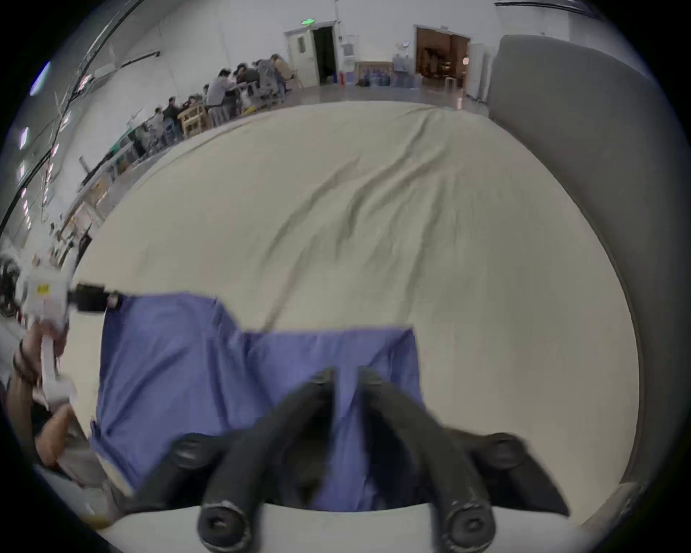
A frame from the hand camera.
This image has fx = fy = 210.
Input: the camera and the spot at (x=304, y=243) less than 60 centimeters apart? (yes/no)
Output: yes
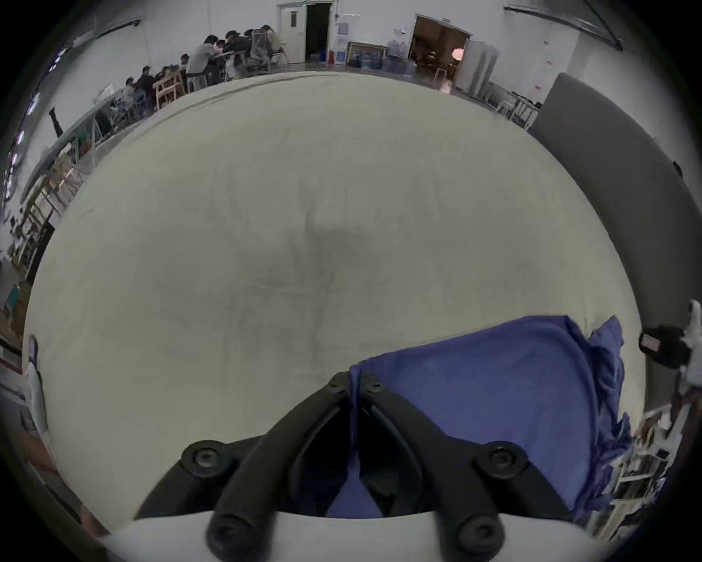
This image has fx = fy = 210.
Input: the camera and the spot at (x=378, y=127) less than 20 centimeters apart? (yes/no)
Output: no
